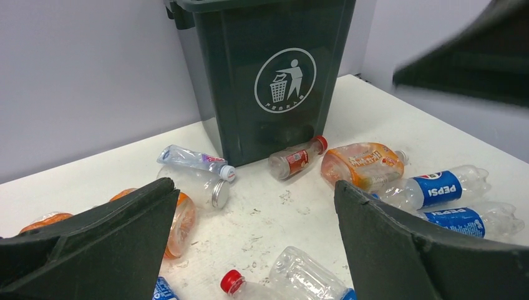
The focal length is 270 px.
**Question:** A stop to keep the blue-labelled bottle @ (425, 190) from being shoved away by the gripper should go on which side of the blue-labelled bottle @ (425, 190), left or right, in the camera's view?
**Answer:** right

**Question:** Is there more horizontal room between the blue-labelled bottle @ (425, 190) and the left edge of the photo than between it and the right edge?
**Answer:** yes

